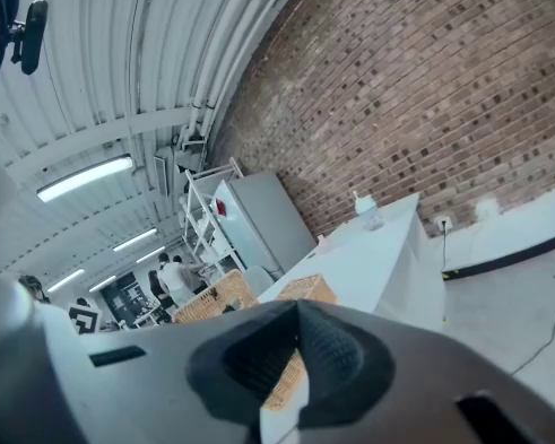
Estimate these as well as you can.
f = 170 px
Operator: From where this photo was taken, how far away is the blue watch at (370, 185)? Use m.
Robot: Not found
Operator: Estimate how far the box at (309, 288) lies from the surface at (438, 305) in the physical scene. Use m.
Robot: 0.90
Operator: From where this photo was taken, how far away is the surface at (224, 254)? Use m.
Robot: 1.90
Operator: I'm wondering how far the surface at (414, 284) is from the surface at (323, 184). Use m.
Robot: 1.01
